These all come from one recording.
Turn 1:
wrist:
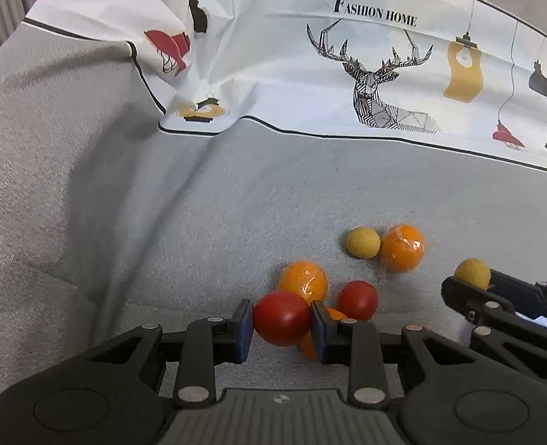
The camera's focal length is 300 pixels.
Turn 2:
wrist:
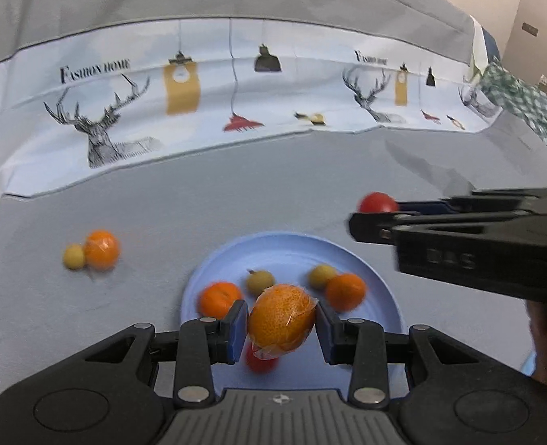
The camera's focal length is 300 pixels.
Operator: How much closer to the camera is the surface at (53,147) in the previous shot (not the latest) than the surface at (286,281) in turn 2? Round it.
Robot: 16 centimetres.
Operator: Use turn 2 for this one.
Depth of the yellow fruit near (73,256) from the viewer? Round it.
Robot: 26 centimetres.
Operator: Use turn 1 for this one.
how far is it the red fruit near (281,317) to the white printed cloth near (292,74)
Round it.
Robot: 35 centimetres.
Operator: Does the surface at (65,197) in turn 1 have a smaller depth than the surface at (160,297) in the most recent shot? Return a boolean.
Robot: True
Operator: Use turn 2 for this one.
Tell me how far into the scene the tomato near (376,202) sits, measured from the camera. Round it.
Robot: 18 centimetres.
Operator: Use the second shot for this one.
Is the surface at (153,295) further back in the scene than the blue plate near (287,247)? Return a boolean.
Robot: False
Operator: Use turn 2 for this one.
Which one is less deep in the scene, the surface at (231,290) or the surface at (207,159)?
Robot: The surface at (231,290).
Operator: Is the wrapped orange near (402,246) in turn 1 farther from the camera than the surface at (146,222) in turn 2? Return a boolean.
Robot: False
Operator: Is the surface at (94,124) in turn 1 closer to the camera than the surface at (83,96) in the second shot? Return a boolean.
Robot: True
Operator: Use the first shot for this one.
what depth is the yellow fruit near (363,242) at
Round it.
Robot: 24 centimetres.
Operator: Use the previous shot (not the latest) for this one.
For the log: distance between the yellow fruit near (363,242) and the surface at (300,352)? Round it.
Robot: 10 centimetres.
